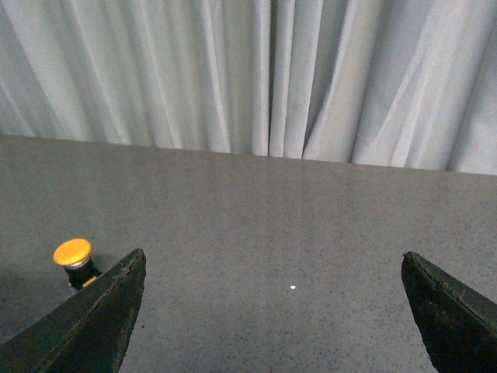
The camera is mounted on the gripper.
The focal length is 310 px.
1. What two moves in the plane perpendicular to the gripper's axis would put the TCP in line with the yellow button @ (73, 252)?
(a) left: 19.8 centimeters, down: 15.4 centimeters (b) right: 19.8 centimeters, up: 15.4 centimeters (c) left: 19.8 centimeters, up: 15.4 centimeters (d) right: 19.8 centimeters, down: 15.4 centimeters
(a)
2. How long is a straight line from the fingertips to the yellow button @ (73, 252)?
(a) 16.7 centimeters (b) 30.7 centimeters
(b)
